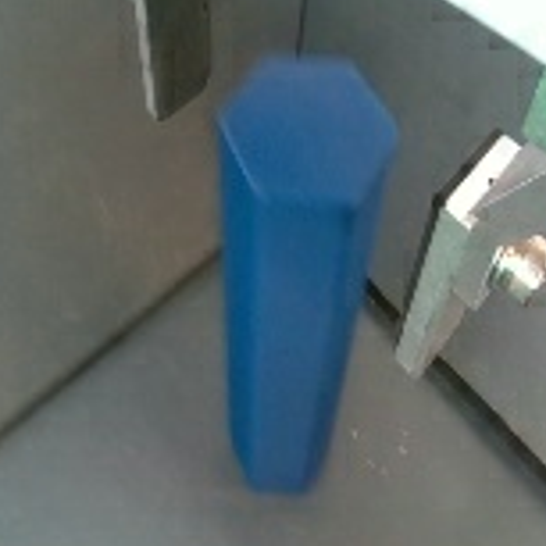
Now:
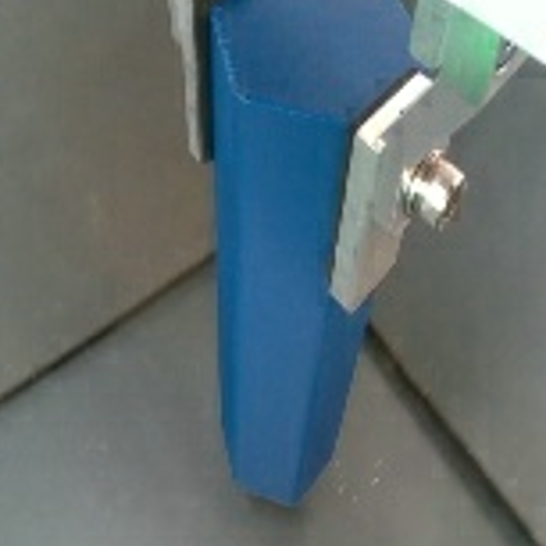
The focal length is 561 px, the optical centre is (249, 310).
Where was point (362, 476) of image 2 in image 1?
[389, 448]
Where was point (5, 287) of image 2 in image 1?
[17, 300]
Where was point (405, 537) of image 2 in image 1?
[437, 501]
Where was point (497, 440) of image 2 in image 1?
[519, 396]
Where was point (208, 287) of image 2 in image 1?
[218, 280]
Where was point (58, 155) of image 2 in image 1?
[64, 161]
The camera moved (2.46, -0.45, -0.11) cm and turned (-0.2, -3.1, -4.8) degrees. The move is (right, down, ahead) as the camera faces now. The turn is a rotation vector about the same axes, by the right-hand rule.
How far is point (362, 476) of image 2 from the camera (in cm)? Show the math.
In image 1: (389, 448)
Lens distortion: small, but non-square pixels can throw off triangulation
Depth by eye ~ 27.6 cm
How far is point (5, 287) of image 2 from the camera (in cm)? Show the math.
In image 1: (17, 300)
Lens distortion: small
Without the rotation = (17, 300) rotated by (0.2, 3.1, 4.8) degrees = (53, 281)
Parallax in x = 53 - 5 = 48 px
Pixels from centre = 53 - 249 = -196 px
Depth = (focal length * move right - pixels from centre * move ahead) / parallax = (561 * 2.46 - (-196) * (-0.11)) / 48 = (1380.06 - 21.56) / 48 = 1358.5 / 48 = 28.3 cm
